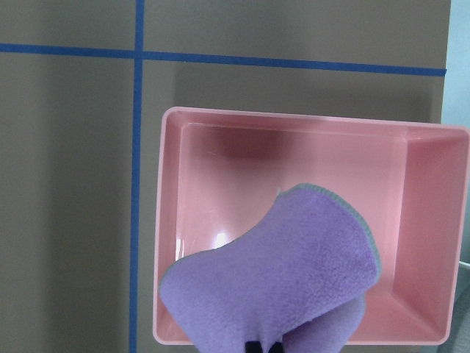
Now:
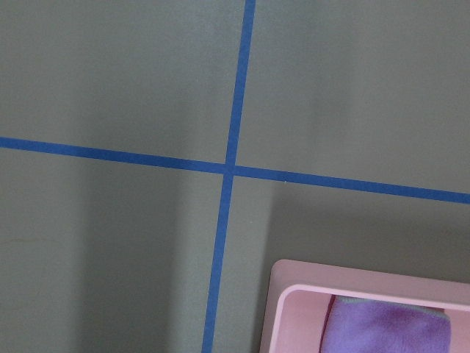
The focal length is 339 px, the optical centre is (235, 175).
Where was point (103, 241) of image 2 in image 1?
[44, 119]
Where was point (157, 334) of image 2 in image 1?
[96, 190]
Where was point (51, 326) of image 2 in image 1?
[10, 190]
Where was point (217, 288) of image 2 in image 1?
[140, 150]
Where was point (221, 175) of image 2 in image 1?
[132, 59]
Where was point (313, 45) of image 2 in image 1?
out of view
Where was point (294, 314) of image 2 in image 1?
[201, 164]
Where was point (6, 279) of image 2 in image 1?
out of view
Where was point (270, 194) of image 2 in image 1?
[174, 72]
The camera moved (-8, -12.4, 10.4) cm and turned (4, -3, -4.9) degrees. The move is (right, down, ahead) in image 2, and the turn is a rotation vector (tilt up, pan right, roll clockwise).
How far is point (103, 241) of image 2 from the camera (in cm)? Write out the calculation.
In image 1: (44, 119)
Lens distortion: small
Corrected for the turn = (44, 119) rotated by (-4, 3, 4.9) degrees = (73, 130)
Shift in y = 130 - 241 = -111 px
Pixels from centre = 130 - 175 = -45 px
Depth = (focal length · move down - pixels from centre · move ahead) / shift = (339 · (-12.4) - (-45) · 10.4) / (-111) = (-4203.6 - (-468)) / (-111) = -3735.6 / (-111) = 33.7 cm
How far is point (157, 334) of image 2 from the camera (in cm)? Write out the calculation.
In image 1: (96, 190)
Lens distortion: small
Corrected for the turn = (96, 190) rotated by (-4, 3, 4.9) degrees = (114, 202)
Shift in y = 202 - 334 = -132 px
Pixels from centre = 202 - 175 = 27 px
Depth = (focal length · move down - pixels from centre · move ahead) / shift = (339 · (-12.4) - 27 · 10.4) / (-132) = (-4203.6 - 280.8) / (-132) = -4484.4 / (-132) = 34.0 cm
